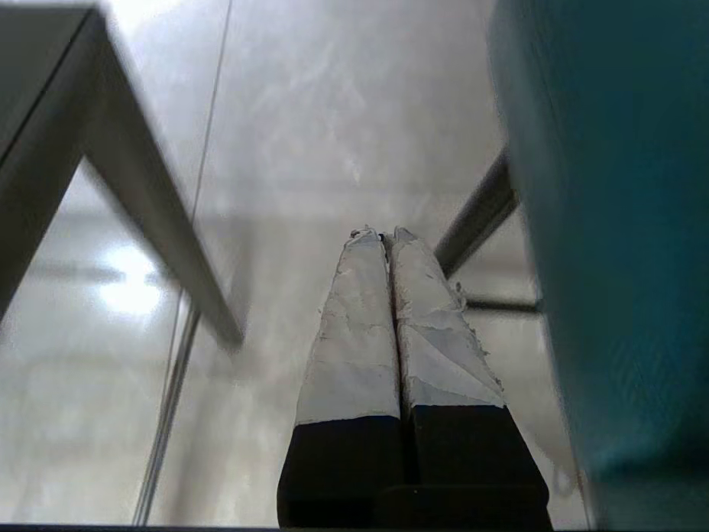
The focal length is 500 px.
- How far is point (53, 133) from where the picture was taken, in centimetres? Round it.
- In camera coordinates, point (53, 133) has a depth of 25 centimetres.
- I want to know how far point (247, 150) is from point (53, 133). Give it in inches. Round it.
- Going straight from point (247, 150) to point (53, 133) covers 29 inches.
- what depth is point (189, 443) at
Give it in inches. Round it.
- In this image, the depth of point (189, 443) is roughly 28 inches.
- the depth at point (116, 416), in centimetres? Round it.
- Seen from the camera, point (116, 416) lies at a depth of 70 centimetres.
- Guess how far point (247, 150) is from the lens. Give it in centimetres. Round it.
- The range from the camera to point (247, 150) is 96 centimetres.
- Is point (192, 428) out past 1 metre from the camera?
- No.
